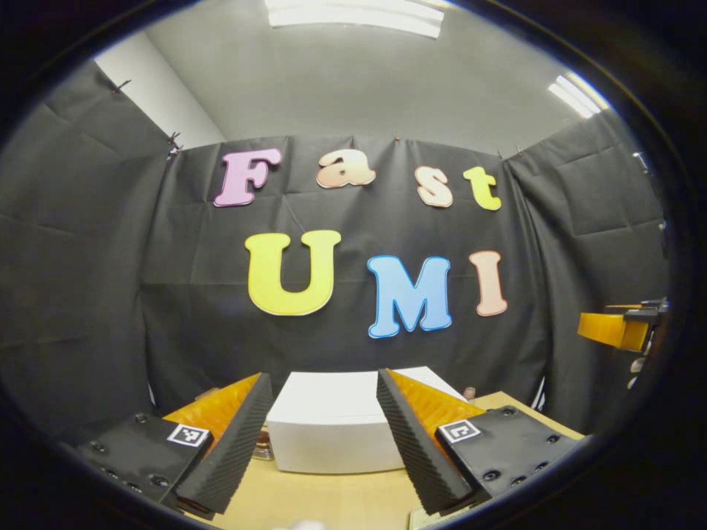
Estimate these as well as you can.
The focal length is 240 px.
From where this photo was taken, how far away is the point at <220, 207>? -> 0.859 metres
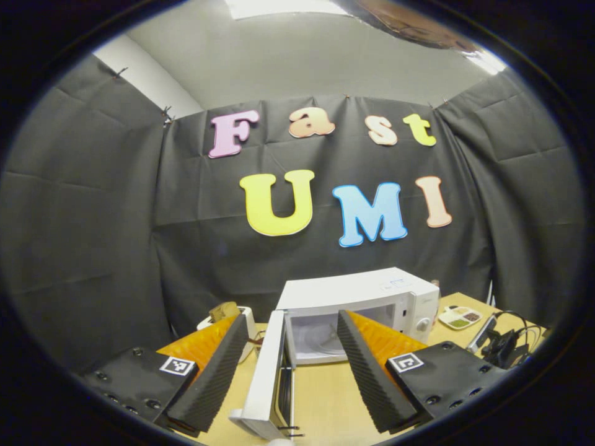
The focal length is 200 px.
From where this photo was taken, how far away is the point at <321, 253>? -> 0.855 metres
